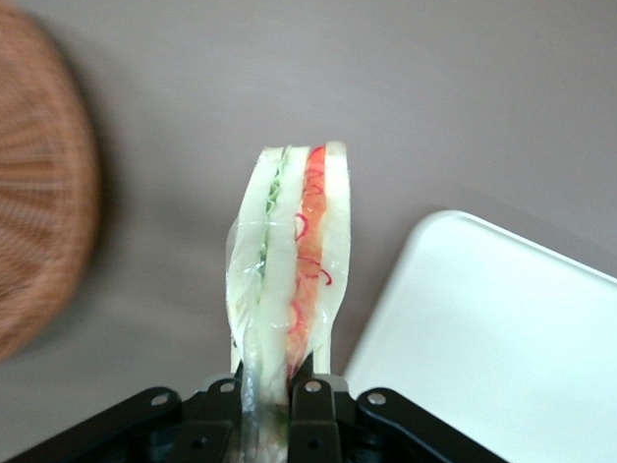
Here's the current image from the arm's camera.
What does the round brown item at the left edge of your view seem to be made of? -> Woven wicker or rattan
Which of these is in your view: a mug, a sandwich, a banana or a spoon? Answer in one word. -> Sandwich
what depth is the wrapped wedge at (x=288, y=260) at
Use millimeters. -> 143
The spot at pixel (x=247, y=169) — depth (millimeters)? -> 299
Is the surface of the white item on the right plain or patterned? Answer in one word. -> Plain
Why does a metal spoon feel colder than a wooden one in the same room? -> Metal conducts heat away from your hand faster than wood does.
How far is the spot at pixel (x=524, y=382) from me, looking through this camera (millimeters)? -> 329
